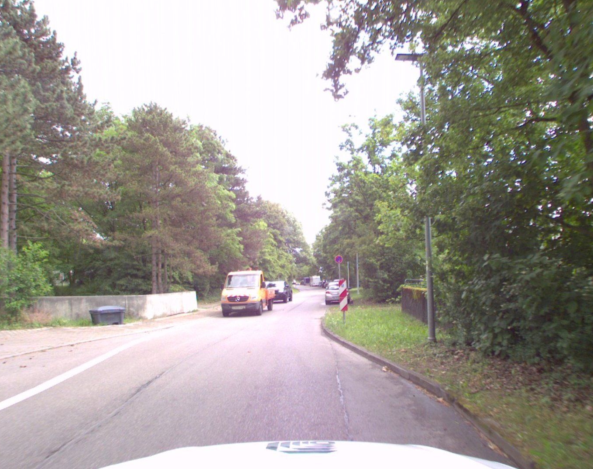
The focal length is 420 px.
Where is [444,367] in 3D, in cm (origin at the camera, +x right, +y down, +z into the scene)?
(238, 211, 661)

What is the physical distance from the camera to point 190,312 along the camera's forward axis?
21992 millimetres

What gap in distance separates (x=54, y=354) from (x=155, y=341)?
269cm

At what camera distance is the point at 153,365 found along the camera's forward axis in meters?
8.13

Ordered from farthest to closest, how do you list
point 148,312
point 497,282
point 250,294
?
point 250,294 > point 148,312 > point 497,282

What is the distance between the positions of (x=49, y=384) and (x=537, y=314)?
7.70m

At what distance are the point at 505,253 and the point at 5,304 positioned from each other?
16.4 m

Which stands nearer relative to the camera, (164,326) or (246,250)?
(164,326)

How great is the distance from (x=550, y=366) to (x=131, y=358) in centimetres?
778

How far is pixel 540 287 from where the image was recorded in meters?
5.37

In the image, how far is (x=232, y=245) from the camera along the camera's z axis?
3375cm

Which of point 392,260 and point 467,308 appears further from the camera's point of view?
point 392,260

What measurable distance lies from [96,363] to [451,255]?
732 centimetres

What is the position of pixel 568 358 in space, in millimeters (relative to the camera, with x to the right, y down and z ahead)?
(3488, 1578, 5303)

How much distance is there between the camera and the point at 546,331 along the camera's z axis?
529cm

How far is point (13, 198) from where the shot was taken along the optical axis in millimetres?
23580

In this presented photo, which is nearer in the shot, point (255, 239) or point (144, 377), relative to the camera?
point (144, 377)

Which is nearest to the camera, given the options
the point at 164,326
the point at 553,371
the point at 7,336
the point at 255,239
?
the point at 553,371

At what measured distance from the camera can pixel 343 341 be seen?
403 inches

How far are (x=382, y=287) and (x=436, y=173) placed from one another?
14993mm

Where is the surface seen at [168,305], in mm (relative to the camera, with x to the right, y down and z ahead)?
(-5954, 3279, 19343)

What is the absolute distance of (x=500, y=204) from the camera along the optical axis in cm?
604

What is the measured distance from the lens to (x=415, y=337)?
9762 mm
